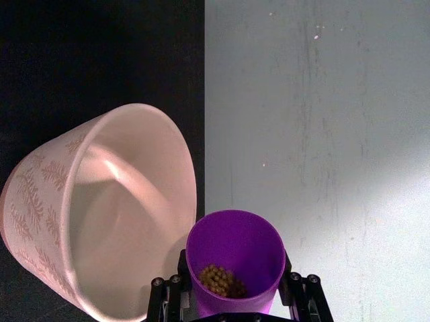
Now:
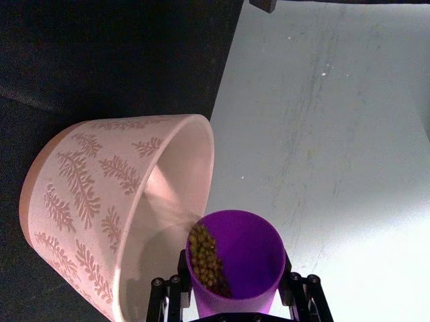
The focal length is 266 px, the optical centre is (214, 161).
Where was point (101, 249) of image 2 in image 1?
[51, 248]
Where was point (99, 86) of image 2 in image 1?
[56, 108]
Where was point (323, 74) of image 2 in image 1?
[315, 37]
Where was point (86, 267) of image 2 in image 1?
[48, 269]
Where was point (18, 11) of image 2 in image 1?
out of view
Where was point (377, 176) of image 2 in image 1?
[406, 123]
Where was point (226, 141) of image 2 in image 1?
[238, 134]
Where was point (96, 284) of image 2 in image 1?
[60, 283]
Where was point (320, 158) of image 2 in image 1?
[337, 123]
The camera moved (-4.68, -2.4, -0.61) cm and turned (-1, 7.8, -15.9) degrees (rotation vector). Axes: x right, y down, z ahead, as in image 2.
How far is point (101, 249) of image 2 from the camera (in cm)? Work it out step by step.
In image 1: (51, 248)
Lens distortion: small
With the camera's turn undone = (51, 248) rotated by (1, -7.8, 15.9) degrees = (-22, 194)
Parallax in x = -22 - 101 = -123 px
Pixels from centre = -22 - 214 = -236 px
Depth = (focal length × move right - pixels from centre × move ahead) / parallax = (266 × (-4.68) - (-236) × (-0.61)) / (-123) = (-1244.88 - 143.96) / (-123) = -1388.84 / (-123) = 11.3 cm
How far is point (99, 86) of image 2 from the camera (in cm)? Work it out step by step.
In image 1: (56, 108)
Lens distortion: small
With the camera's turn undone = (56, 108) rotated by (1, -7.8, 15.9) degrees = (26, 47)
Parallax in x = 26 - 99 = -73 px
Pixels from centre = 26 - 214 = -188 px
Depth = (focal length × move right - pixels from centre × move ahead) / parallax = (266 × (-4.68) - (-188) × (-0.61)) / (-73) = (-1244.88 - 114.68) / (-73) = -1359.56 / (-73) = 18.6 cm
